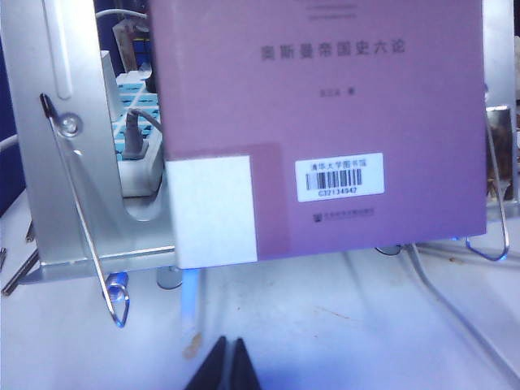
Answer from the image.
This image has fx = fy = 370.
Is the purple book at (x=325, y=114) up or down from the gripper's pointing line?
up
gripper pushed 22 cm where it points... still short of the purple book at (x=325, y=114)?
nope
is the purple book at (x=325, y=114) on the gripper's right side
yep
